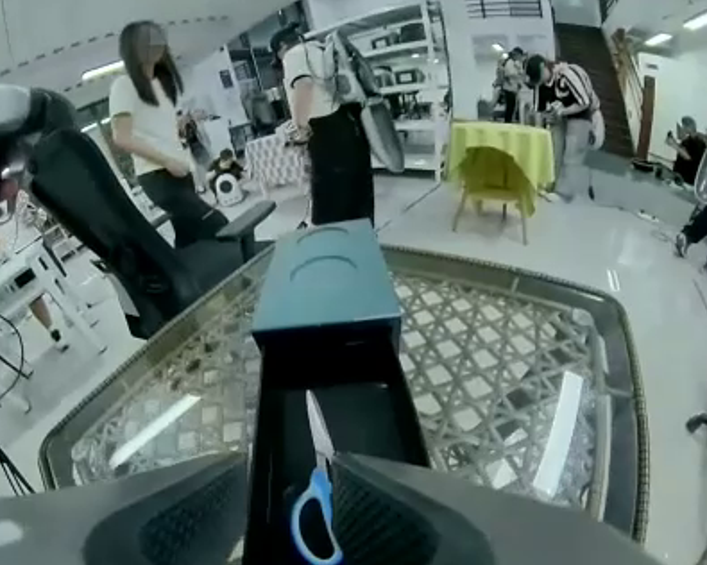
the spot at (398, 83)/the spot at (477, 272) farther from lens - The spot at (398, 83).
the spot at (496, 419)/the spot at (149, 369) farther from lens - The spot at (149, 369).
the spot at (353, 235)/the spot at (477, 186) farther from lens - The spot at (477, 186).
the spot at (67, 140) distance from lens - 11.9 inches.
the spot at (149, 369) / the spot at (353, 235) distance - 14.5 inches.
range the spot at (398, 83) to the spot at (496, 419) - 135.0 inches.
